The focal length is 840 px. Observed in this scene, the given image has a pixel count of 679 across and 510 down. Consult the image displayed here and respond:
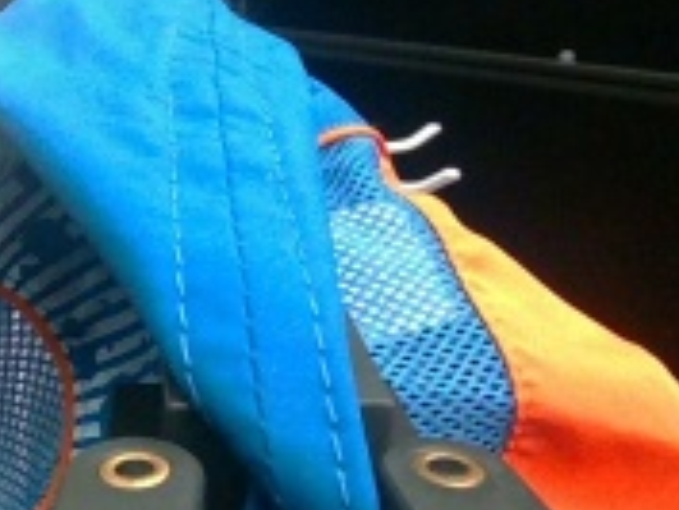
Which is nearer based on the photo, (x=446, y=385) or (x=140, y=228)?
(x=140, y=228)

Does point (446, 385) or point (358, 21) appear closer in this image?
point (446, 385)

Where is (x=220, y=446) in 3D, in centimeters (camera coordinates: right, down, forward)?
(-1.2, 1.9, 8.1)

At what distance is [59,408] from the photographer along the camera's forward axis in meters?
0.114

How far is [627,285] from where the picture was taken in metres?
1.418

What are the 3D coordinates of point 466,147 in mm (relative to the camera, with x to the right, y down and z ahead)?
(200, -177, 1475)

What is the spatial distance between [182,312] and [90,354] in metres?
0.035

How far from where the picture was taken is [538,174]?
1.441 meters

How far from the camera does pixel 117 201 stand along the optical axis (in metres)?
0.090

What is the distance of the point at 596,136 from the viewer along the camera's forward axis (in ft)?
4.580

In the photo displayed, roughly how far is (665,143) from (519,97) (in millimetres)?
221

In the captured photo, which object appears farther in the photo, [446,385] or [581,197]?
[581,197]

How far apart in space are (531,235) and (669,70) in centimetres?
30.7

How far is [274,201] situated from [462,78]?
1.391 meters

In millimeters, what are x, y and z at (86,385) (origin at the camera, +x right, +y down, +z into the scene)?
(-35, 18, 112)

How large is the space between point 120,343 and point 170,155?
29 millimetres

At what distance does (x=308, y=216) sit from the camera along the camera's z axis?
0.307 ft

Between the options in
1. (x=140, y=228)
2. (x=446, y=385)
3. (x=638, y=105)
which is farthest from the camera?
(x=638, y=105)

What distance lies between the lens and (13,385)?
118 millimetres

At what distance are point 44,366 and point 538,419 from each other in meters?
0.070

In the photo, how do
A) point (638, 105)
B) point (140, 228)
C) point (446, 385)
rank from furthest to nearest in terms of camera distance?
point (638, 105) → point (446, 385) → point (140, 228)

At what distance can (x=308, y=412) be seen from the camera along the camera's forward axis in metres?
0.080

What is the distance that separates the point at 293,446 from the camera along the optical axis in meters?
0.077
